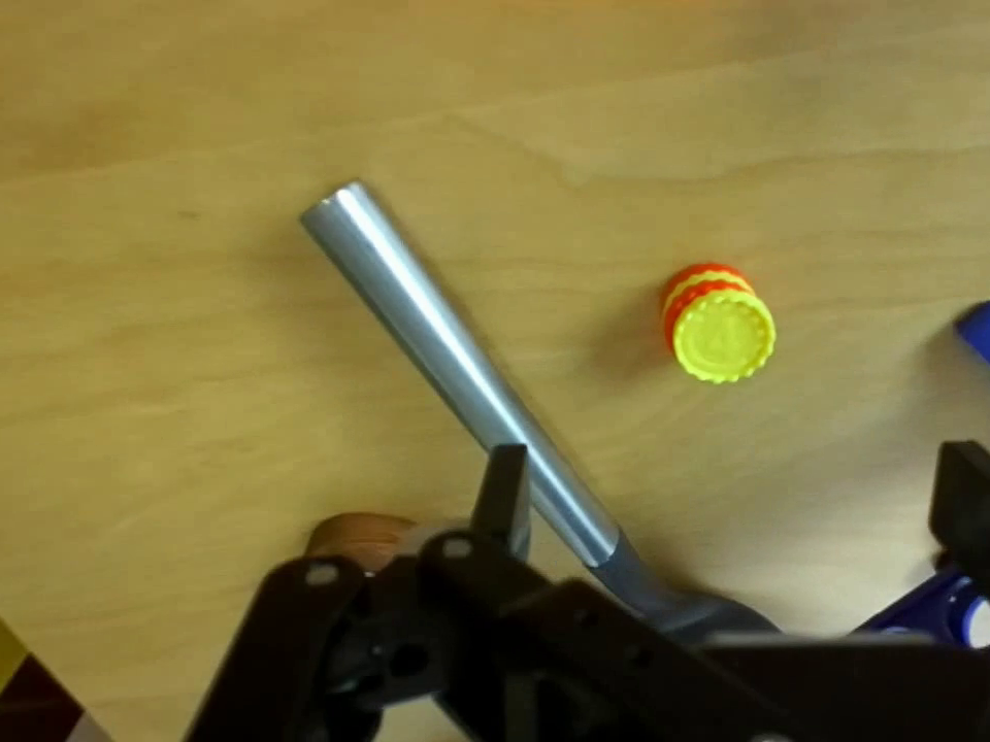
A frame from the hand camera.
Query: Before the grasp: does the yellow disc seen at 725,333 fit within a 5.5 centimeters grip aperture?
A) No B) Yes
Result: B
